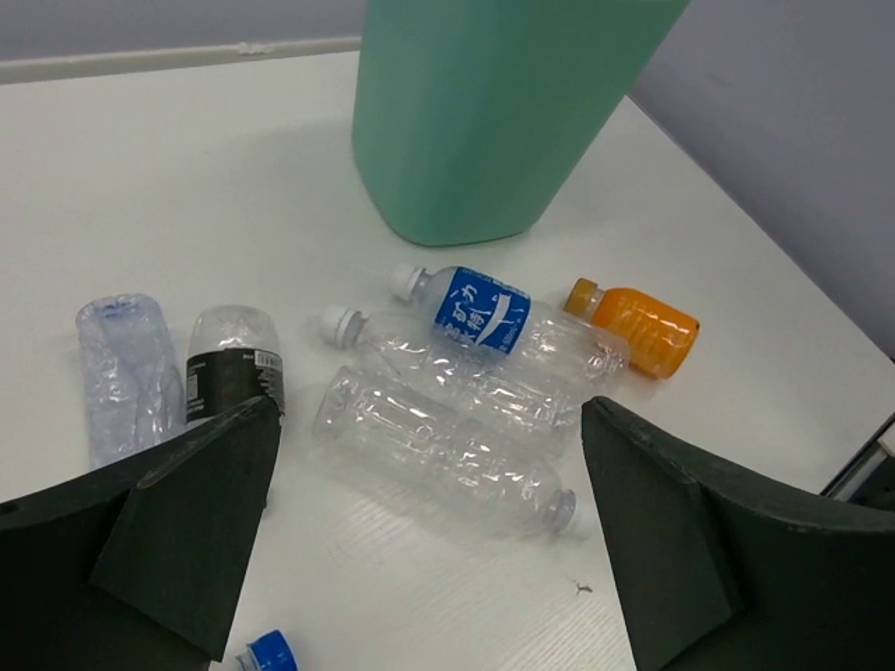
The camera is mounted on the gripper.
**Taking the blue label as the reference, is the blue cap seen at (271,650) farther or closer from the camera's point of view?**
Closer

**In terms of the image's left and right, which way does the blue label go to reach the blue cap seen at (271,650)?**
Left

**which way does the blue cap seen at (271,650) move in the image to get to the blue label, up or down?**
Up

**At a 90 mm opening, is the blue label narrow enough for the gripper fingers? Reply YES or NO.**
YES

